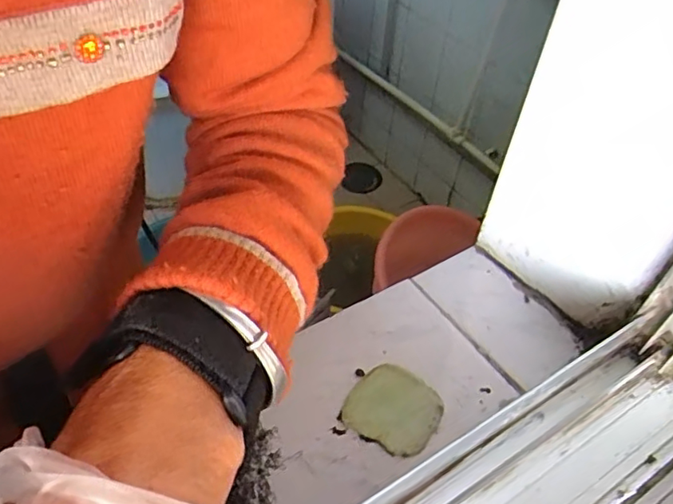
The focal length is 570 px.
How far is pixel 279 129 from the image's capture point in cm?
26.7

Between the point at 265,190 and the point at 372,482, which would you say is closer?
the point at 265,190

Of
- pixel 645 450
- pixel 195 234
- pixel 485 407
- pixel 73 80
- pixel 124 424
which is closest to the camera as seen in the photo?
pixel 124 424

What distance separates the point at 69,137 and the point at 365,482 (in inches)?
7.65

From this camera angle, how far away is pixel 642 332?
285 millimetres

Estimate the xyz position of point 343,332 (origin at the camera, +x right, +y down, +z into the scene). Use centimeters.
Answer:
(0.4, 4.6, 32.8)

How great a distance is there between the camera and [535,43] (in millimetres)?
1087

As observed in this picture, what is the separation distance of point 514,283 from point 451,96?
3.880 feet

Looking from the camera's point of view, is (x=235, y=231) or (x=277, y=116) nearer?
(x=235, y=231)

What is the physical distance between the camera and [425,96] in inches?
61.25

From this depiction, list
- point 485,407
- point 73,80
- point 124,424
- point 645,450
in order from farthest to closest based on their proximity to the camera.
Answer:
point 485,407 > point 645,450 > point 73,80 > point 124,424

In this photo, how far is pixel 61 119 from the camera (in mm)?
193

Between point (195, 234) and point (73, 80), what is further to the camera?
point (195, 234)

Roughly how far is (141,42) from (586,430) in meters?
0.245

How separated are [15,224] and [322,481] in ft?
0.565

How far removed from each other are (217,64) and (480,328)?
20.6cm

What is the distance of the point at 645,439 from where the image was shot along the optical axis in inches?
10.15

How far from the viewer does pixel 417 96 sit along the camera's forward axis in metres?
1.583

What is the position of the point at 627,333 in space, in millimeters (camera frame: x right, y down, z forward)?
(141, 40, 277)

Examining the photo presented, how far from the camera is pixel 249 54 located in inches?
9.55

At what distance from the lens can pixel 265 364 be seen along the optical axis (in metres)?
0.198

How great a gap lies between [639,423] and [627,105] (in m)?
0.161

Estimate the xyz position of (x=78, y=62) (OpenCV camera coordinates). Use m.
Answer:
(-0.082, -0.060, 0.182)
